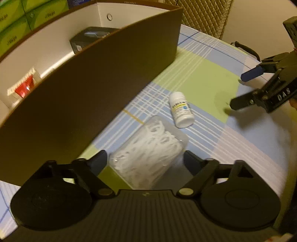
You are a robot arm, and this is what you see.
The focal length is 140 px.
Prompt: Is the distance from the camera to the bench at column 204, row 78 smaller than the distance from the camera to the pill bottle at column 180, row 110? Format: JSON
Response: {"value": false}

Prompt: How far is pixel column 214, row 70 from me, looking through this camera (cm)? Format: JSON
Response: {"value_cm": 26.6}

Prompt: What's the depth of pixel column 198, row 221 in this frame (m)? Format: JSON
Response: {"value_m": 0.041}

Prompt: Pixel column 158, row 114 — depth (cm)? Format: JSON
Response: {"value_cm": 20.8}

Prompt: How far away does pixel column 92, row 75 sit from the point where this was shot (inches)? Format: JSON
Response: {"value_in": 4.9}

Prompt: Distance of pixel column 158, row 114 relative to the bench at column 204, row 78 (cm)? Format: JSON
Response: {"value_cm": 13.1}

